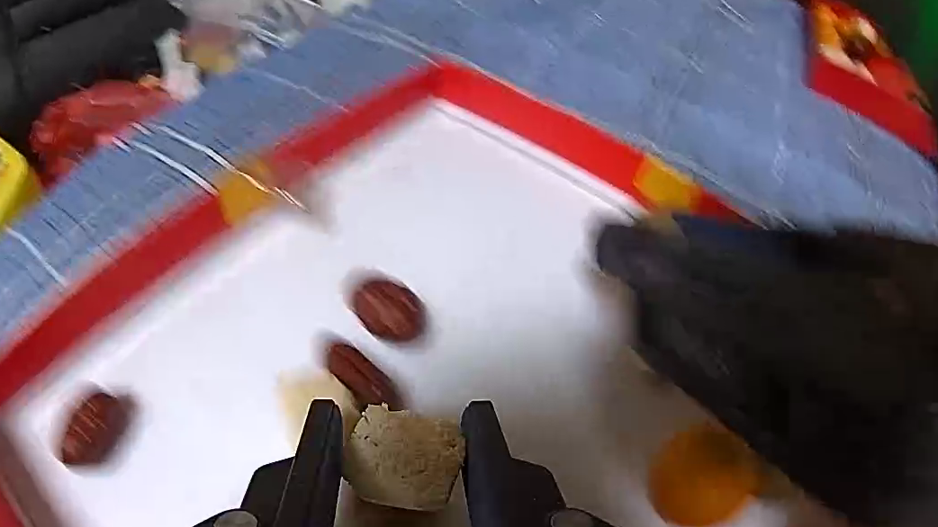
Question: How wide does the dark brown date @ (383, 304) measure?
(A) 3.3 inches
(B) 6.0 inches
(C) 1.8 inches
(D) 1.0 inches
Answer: (D)

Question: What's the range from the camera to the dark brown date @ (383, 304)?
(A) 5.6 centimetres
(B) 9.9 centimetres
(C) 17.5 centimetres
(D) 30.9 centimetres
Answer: (C)

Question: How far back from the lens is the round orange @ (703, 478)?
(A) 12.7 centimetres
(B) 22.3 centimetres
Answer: (A)

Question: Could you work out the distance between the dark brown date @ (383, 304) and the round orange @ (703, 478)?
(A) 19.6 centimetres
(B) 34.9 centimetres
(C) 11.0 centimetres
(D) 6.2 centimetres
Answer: (C)

